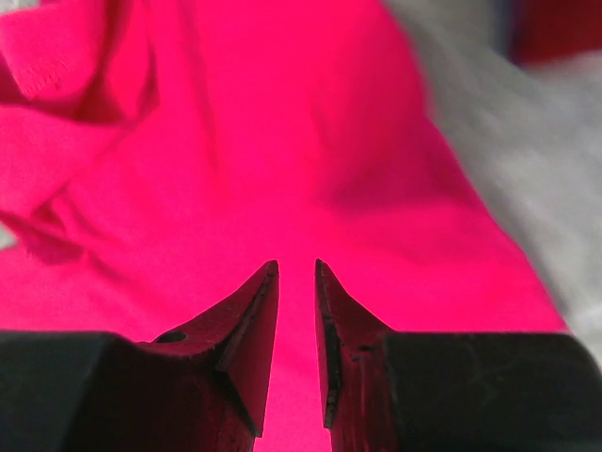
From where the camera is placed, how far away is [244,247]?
0.179 meters

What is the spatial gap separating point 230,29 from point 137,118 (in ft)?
0.176

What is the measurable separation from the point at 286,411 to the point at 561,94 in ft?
0.780

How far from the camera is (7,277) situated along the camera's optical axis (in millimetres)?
216

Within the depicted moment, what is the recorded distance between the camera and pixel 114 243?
0.189m

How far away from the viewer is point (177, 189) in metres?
0.166

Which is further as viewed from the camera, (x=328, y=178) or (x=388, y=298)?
(x=388, y=298)

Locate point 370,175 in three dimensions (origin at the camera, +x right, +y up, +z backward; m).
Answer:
(0.025, 0.020, -0.149)

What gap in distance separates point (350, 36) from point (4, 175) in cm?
15.7

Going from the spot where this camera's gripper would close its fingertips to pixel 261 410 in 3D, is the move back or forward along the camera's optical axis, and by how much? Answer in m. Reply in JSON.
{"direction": "back", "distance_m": 0.028}

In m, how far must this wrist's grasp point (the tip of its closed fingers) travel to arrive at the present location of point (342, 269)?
0.037

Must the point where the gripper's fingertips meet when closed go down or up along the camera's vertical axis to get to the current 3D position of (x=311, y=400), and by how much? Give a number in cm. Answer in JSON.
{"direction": "down", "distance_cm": 9.8}

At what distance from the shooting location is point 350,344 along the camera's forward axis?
7.0 centimetres

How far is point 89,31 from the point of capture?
130mm

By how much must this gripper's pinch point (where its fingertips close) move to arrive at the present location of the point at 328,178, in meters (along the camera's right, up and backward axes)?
(0.014, 0.037, -0.003)

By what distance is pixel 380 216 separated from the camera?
0.158 metres

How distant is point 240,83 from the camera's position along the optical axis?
136 mm

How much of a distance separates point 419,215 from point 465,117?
42 millimetres

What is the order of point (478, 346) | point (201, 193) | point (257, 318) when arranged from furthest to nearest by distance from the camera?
point (201, 193) > point (257, 318) > point (478, 346)

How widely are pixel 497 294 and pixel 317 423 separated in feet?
0.517

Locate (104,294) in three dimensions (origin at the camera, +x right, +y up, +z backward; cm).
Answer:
(-11.8, -4.0, -21.2)

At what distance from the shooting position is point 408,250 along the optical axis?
167 millimetres

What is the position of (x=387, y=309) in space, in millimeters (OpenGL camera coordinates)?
(40, -44, -190)

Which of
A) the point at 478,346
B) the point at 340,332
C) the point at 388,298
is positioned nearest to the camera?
the point at 478,346

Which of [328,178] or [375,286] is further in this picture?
[375,286]

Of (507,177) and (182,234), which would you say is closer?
(507,177)
